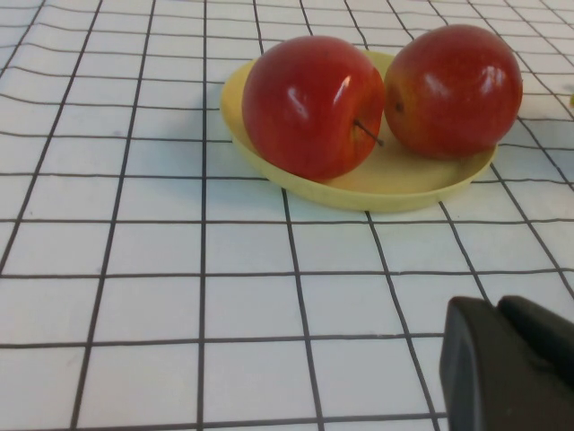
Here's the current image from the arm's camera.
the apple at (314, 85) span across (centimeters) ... 8.1
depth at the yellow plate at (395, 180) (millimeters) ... 346
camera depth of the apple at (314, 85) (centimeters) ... 28.7
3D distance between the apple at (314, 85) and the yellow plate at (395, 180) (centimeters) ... 9.3
